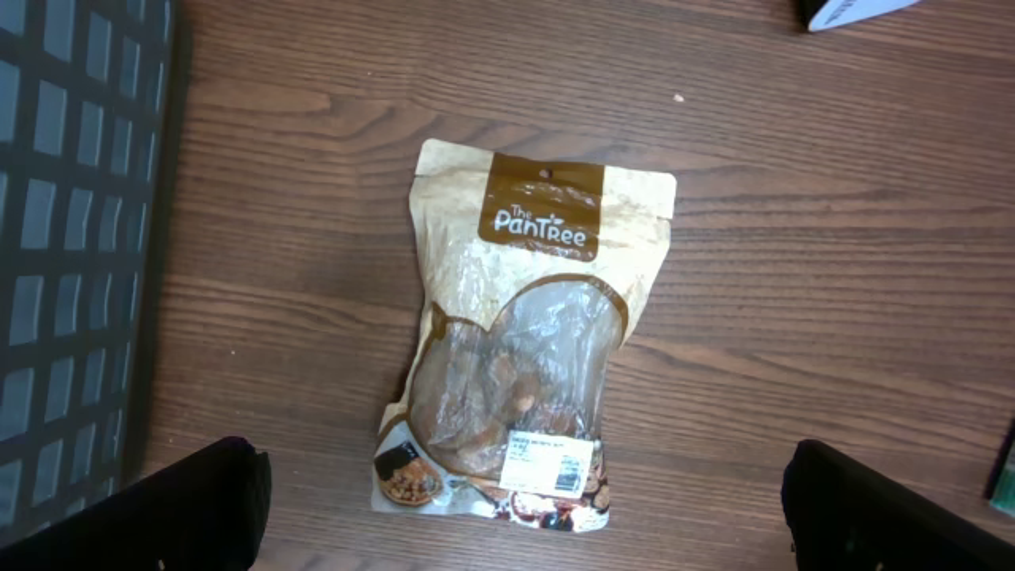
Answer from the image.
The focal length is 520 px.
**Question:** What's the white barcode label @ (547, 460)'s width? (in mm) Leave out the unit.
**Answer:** 48

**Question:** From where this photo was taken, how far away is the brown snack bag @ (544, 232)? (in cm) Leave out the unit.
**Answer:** 29.8

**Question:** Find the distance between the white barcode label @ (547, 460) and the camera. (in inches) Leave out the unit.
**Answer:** 11.6

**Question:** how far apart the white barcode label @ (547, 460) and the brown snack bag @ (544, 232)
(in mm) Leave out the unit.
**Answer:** 131

